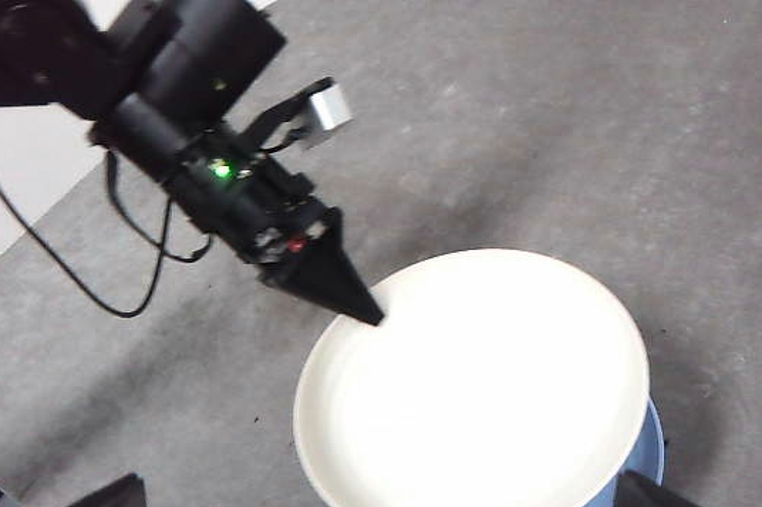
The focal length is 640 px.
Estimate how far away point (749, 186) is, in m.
0.499
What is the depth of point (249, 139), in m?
0.373
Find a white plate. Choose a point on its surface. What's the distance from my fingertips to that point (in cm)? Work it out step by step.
Where the fingertips would meet: at (384, 492), depth ≈ 12.3 cm
White plate: at (461, 425), depth ≈ 37.3 cm
Forward = object depth - fingertip depth = 37.3 - 12.3 = 25.0 cm
Right of the fingertips ≈ 4.6 cm
Down from the fingertips ≈ 2.1 cm
Total distance = √(forward² + right² + down²) = √(25.0² + 4.6² + 2.1²) = 25.5 cm
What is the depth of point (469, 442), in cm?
36.5
